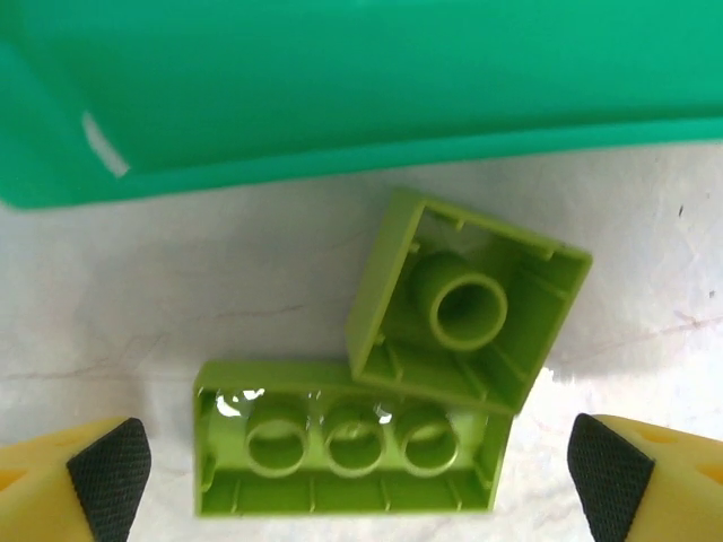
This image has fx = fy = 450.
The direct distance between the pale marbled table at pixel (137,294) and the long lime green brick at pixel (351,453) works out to 5.5 cm.
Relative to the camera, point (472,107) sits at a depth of 8.5 cm.
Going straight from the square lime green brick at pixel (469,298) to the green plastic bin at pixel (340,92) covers 4.5 cm.
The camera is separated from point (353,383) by 8.8 cm.
